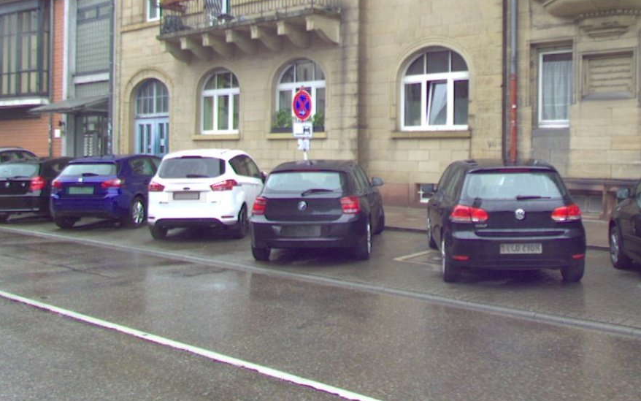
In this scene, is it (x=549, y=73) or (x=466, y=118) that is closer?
(x=549, y=73)

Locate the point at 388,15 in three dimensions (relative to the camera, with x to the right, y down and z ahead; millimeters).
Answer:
(1611, -4272, 17034)

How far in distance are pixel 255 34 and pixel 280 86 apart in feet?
5.44

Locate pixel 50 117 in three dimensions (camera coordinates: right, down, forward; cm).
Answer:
(-1044, -315, 2856)

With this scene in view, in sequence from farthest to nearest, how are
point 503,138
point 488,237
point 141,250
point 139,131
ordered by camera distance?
point 139,131 → point 503,138 → point 141,250 → point 488,237

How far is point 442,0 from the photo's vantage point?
52.3 ft

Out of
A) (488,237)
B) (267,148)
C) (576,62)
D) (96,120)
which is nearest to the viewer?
(488,237)

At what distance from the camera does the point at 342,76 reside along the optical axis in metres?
17.6

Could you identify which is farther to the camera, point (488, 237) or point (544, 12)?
point (544, 12)

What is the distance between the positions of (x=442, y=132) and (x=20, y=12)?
2009 cm

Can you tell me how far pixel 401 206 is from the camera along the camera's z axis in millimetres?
16980

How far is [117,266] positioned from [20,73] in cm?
1768

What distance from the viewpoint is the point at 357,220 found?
10158mm

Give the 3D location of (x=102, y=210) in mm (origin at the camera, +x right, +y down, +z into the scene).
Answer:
(-4221, 178, 14437)

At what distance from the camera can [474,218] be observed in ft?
27.9

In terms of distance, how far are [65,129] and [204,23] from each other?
945 cm

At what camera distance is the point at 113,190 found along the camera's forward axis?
14.5 metres

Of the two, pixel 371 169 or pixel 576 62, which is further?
pixel 371 169

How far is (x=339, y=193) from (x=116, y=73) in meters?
17.5

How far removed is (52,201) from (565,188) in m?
10.2

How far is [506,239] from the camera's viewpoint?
8370 mm

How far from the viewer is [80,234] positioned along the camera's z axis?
1477cm

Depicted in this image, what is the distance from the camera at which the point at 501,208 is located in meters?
8.44
